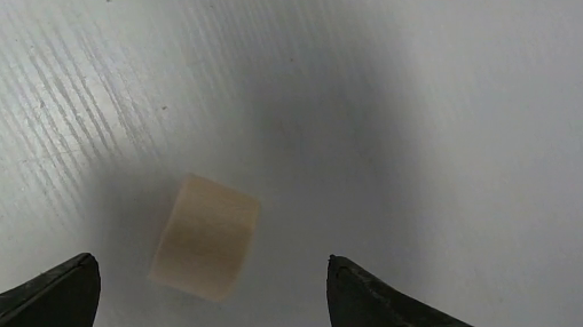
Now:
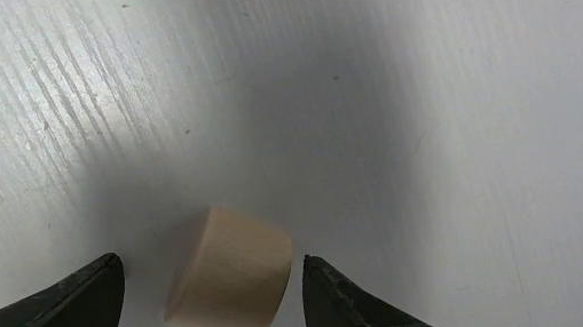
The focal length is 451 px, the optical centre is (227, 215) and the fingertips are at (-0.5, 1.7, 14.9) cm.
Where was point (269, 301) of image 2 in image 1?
[237, 251]
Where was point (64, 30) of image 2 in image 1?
[57, 21]
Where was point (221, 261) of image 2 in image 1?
[195, 216]
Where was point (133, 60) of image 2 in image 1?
[116, 46]
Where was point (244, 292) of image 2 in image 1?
[215, 244]
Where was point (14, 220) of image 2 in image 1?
[13, 187]
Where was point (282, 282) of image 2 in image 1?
[248, 236]
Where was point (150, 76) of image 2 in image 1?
[131, 59]
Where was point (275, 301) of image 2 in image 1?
[242, 251]
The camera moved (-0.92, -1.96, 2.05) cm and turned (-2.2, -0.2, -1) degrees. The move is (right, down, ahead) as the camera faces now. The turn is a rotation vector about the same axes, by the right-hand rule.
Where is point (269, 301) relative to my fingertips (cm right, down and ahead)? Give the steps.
Match in image 1: (237, 251)
Lens distortion: small
Corrected for the turn = (237, 251) rotated by (2.2, 0.2, 1) degrees = (238, 234)
Shift in y = 234 - 301 = -67 px
Pixels from centre = 234 - 215 = 19 px
Depth = (focal length · move down - pixels from centre · move ahead) / shift = (451 · (-1.96) - 19 · 2.05) / (-67) = (-883.96 - 38.95) / (-67) = -922.91 / (-67) = 13.8 cm
Right of the camera = (x - centre x) · depth / focal length = (269 - 227) · 13.8 / 451 = 1.3 cm
Down from the camera = (y - centre y) · depth / focal length = (301 - 215) · 13.8 / 451 = 2.6 cm
From the fingertips = (right, down, depth) - fingertips = (1.3, 2.6, 13.8) - (-0.5, 1.7, 14.9) = (1.8, 0.9, -1.1) cm
Between the fingers? yes
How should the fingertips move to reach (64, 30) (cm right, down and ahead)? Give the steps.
Match in image 1: (57, 21)
Lens distortion: small
Corrected for the turn = (57, 21) rotated by (2.2, 0.2, 1) degrees = (59, -3)
Shift in y = -3 - 30 = -33 px
Pixels from centre = -3 - 215 = -218 px
Depth = (focal length · move down - pixels from centre · move ahead) / shift = (451 · (-1.96) - (-218) · 2.05) / (-33) = (-883.96 - (-446.9)) / (-33) = -437.06 / (-33) = 13.2 cm
Right of the camera = (x - centre x) · depth / focal length = (64 - 227) · 13.2 / 451 = -4.8 cm
Down from the camera = (y - centre y) · depth / focal length = (30 - 215) · 13.2 / 451 = -5.4 cm
From the fingertips = (right, down, depth) - fingertips = (-4.8, -5.4, 13.2) - (-0.5, 1.7, 14.9) = (-4.3, -7.1, -1.7) cm
Between the fingers? no
